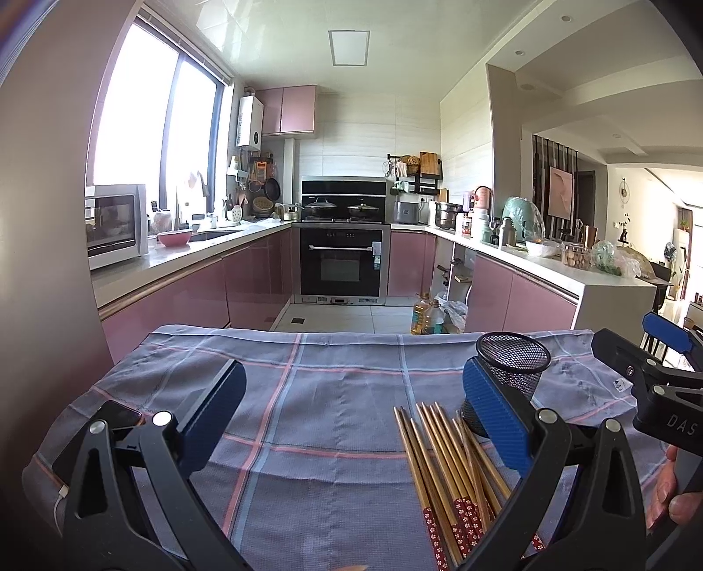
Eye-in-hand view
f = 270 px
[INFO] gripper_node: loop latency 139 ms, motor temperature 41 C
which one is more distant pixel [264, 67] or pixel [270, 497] Farther: pixel [264, 67]
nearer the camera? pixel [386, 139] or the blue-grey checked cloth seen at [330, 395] Looks like the blue-grey checked cloth seen at [330, 395].
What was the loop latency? 139 ms
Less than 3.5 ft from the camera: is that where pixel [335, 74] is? no
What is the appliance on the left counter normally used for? Heating food.
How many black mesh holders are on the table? There is one black mesh holder on the table.
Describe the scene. A bright kitchen with pinkish-purple cabinets and pale counters surrounds a cloth-covered table in the foreground. Wooden chopsticks with red patterned ends lie on the cloth beside a black mesh holder. Black and blue gripper parts are visible at the edges of the view.
